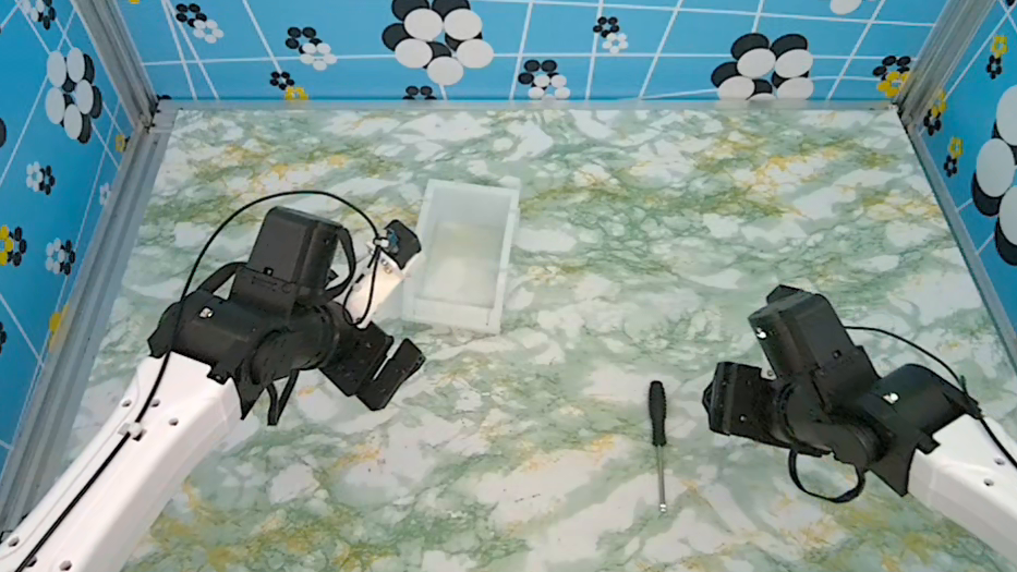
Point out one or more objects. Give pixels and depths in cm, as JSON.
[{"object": "white plastic bin", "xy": [467, 228], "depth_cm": 107.8}]
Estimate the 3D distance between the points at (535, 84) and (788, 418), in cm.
69.1
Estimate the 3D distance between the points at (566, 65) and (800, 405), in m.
0.68
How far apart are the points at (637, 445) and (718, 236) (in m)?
0.32
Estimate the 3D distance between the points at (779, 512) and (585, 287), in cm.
33.2
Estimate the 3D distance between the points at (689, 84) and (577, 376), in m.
0.53
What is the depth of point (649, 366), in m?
0.96
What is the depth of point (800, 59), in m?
1.20
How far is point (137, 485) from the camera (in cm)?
46.4
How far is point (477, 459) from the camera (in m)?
0.89
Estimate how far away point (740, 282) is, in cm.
103.2
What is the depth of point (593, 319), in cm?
99.2
